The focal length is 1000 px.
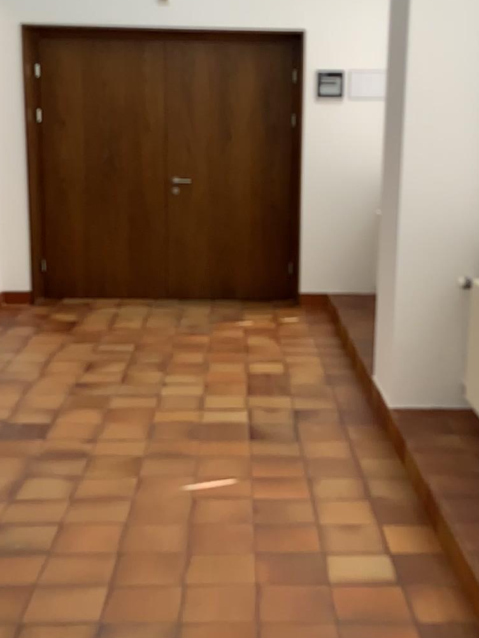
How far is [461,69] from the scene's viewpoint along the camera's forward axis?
15.6ft

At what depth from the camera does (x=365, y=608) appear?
323 centimetres

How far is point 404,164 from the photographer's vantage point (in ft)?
15.8

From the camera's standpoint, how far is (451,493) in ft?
13.0

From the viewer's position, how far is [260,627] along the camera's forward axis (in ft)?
10.2

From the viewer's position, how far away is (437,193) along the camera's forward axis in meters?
4.85

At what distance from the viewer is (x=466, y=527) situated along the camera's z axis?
3.61 meters

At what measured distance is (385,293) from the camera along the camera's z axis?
16.2 ft

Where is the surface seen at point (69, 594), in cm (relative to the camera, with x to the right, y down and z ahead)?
(-56, 91, 330)

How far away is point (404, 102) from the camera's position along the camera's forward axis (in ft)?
15.7
